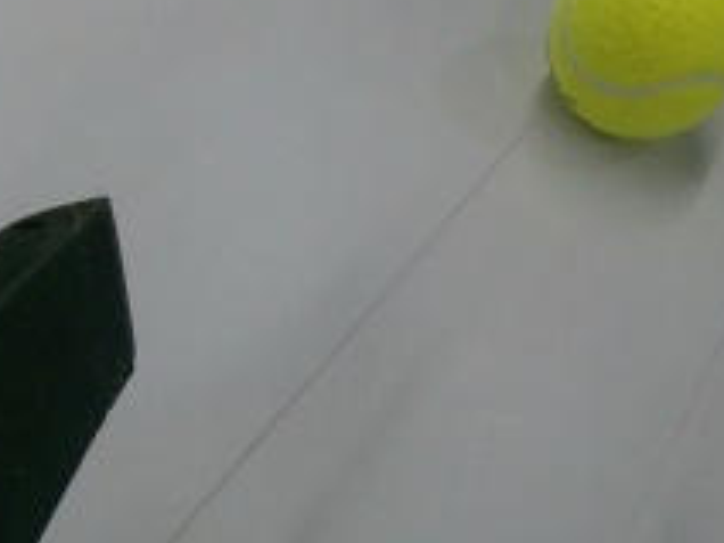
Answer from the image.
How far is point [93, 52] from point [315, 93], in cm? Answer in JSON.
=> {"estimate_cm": 7.5}
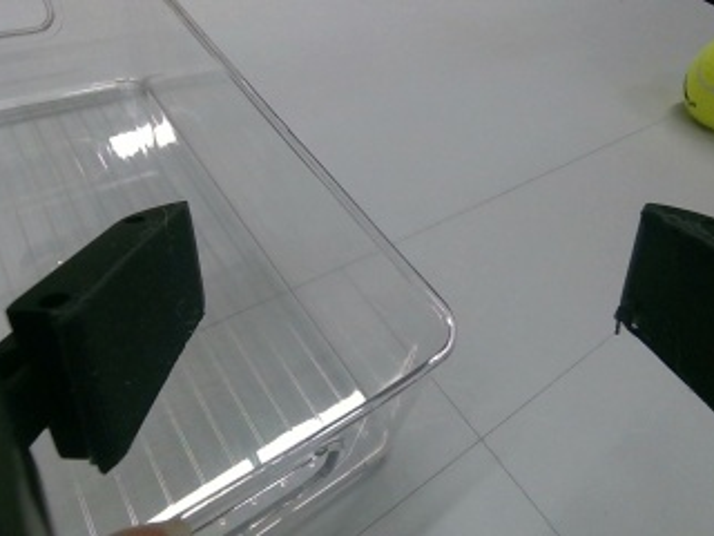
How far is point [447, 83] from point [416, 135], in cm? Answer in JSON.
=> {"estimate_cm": 7.0}
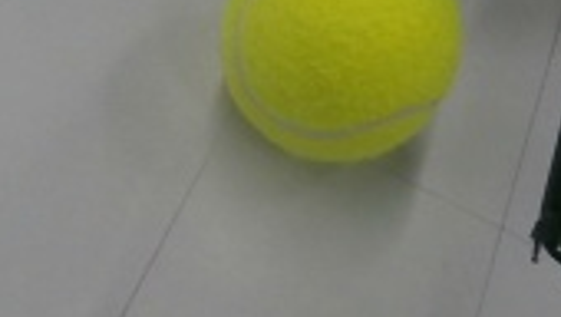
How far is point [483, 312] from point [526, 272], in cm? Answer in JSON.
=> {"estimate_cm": 2.2}
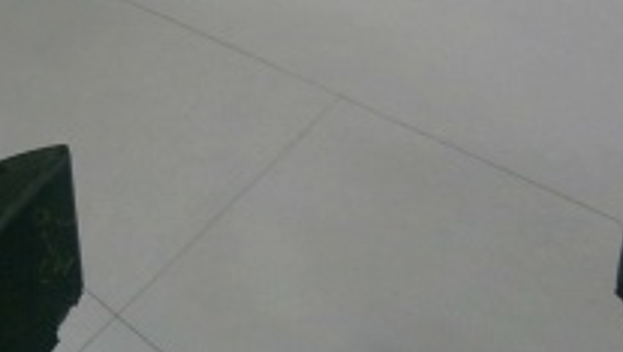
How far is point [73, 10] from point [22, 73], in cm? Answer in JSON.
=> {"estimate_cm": 3.7}
